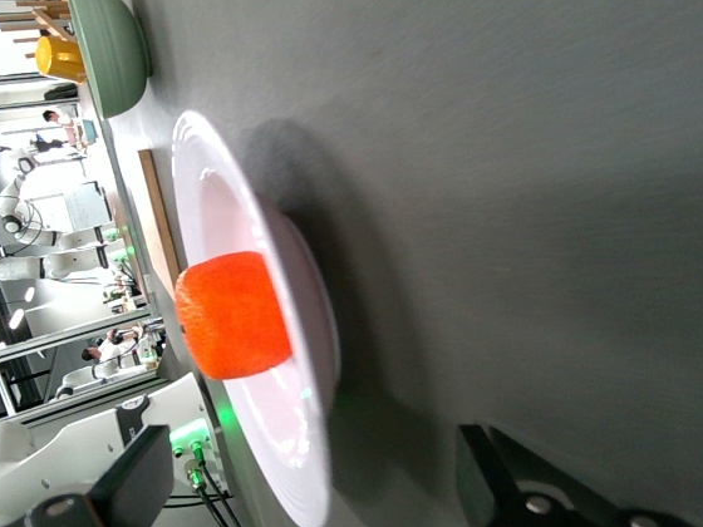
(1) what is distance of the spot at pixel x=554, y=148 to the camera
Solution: 10.2cm
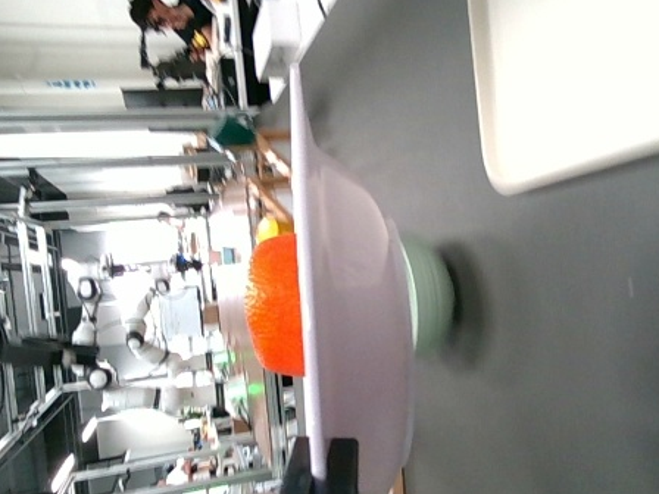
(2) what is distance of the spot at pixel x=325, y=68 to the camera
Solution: 93.7cm
